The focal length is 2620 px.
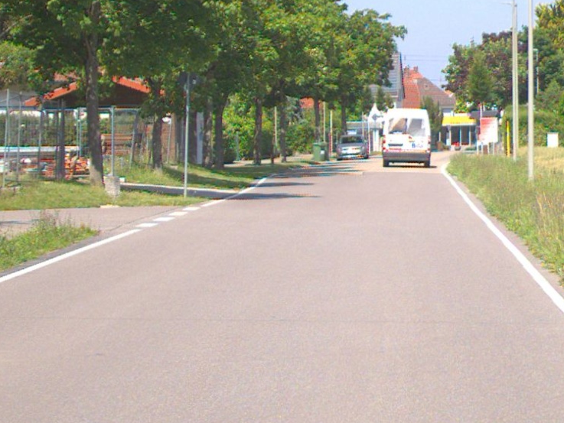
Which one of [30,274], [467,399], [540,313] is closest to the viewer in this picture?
[467,399]

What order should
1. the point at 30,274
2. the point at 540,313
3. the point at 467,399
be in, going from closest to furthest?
1. the point at 467,399
2. the point at 540,313
3. the point at 30,274

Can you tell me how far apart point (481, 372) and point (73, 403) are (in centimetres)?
300

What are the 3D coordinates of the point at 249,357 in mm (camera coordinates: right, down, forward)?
(-223, 990, 17901)

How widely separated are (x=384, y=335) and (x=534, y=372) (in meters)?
3.25

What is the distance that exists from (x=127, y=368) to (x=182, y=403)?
2.27 metres

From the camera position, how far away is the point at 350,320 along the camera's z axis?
21.0m

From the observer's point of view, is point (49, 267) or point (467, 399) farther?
point (49, 267)

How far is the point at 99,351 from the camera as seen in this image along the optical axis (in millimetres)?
18384

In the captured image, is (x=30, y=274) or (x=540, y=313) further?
(x=30, y=274)

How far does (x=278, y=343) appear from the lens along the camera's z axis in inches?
754

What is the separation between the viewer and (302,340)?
1938cm

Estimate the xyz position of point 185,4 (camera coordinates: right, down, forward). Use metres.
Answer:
(-2.19, -4.68, 59.74)

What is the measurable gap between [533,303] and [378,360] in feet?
20.3

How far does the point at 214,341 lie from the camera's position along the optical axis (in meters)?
19.3

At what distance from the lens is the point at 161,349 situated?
18.6 m

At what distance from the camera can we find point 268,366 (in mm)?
17222

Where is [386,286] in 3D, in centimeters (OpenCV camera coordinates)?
(105, 74, 2610)

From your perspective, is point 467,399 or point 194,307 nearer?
point 467,399

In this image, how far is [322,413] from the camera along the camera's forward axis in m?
14.4

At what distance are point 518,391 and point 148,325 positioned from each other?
5804 millimetres

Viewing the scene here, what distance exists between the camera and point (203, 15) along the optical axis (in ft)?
193

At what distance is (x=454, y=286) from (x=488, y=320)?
4.90 m
